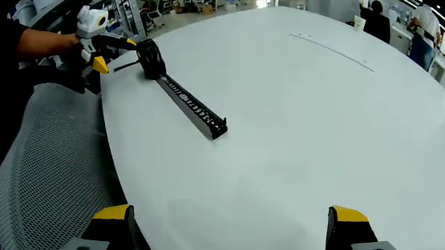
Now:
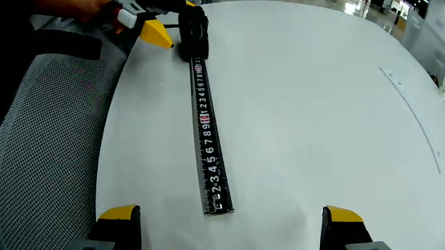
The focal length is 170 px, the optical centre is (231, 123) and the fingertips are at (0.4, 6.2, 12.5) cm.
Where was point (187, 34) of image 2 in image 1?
[145, 60]
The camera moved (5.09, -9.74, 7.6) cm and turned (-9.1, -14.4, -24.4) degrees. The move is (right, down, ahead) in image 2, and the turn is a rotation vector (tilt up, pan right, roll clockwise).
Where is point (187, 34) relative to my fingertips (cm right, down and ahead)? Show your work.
Same point in image 1: (145, 60)
Lens distortion: too large to triangulate
Depth ≈ 25.0 cm
Right of the camera ≈ -7.5 cm
Down from the camera ≈ -14.9 cm
Offset = (right, down, depth) - fingertips = (-7.5, -14.9, 25.0) - (0.4, 6.2, 12.5) = (-7.9, -21.1, 12.5) cm
Between the fingers? no
